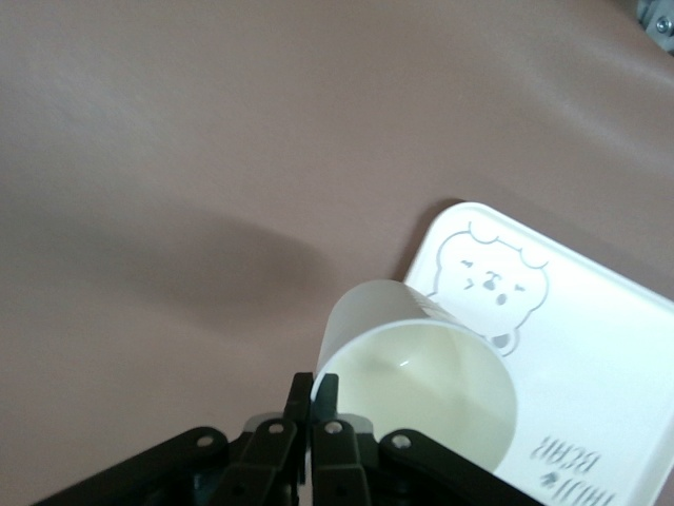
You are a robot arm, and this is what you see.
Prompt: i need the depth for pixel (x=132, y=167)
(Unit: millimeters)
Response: 271 mm

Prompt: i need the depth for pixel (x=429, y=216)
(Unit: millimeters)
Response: 309 mm

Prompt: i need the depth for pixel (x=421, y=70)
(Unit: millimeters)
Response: 293 mm

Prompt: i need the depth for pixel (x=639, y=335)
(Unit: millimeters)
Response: 349 mm

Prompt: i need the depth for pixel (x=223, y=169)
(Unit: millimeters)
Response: 281 mm

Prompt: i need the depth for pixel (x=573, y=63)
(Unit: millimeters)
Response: 310 mm

